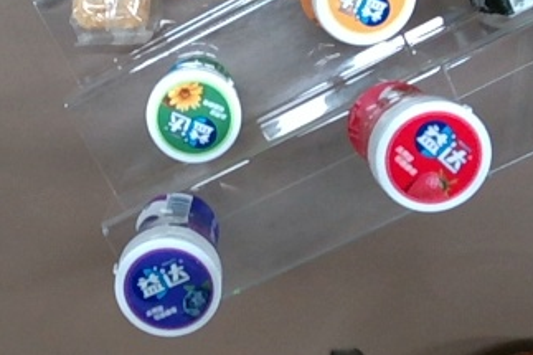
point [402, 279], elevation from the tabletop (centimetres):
0.0
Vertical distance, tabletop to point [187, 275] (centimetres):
23.2
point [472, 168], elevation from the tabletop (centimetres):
23.3
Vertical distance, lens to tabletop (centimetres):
52.7
